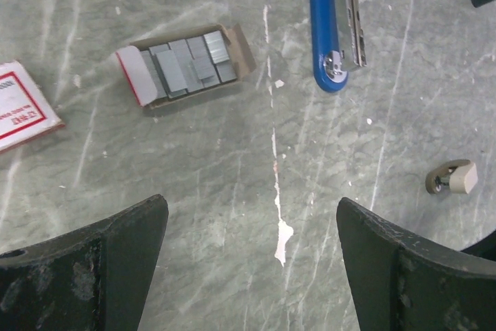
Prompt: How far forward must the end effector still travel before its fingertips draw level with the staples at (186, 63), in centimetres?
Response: 10.1 cm.

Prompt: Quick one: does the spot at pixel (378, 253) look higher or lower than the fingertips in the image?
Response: Lower.

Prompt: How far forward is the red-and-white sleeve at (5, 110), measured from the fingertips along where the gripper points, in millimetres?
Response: 32 mm.

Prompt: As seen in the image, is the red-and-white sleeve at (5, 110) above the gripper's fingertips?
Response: Yes.

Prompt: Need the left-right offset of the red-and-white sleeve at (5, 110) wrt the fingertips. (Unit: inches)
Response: Left by 4.8 in.

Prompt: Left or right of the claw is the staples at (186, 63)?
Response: Left.

